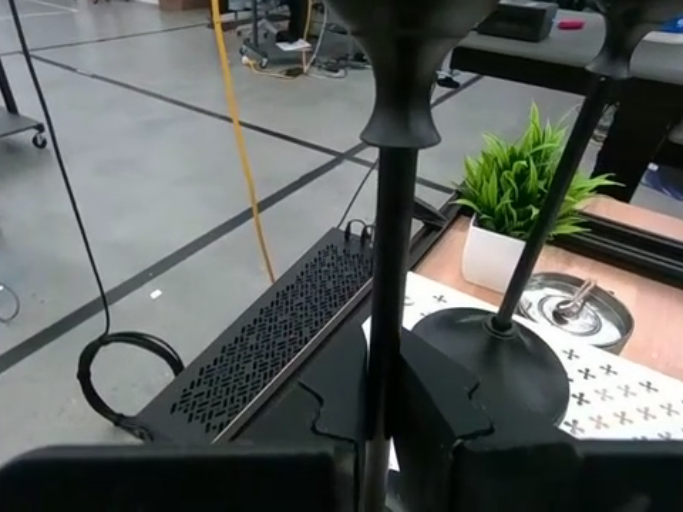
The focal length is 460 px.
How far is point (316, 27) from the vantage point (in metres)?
4.779

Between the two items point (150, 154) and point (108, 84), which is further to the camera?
point (108, 84)

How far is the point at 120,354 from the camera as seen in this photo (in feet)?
4.616

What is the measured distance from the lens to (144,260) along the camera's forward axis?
182.5cm

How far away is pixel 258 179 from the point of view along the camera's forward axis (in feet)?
8.165

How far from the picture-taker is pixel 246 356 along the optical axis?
730mm

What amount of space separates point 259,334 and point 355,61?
14.337 feet

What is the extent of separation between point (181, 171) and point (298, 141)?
2.664ft

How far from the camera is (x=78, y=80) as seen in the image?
359.7 centimetres

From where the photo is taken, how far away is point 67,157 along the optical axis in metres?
2.515

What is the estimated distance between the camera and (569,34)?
3.041ft

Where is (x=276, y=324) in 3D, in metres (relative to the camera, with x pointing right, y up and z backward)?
(-0.112, -0.119, -0.791)

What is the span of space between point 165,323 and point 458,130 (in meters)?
2.431

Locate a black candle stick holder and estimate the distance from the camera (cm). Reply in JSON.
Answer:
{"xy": [392, 242], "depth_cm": 8.2}

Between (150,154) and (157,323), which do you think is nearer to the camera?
(157,323)

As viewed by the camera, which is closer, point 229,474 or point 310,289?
point 229,474

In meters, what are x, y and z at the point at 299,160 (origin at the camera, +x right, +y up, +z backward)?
(-0.252, 0.568, -2.736)

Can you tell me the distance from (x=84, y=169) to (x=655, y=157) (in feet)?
8.261
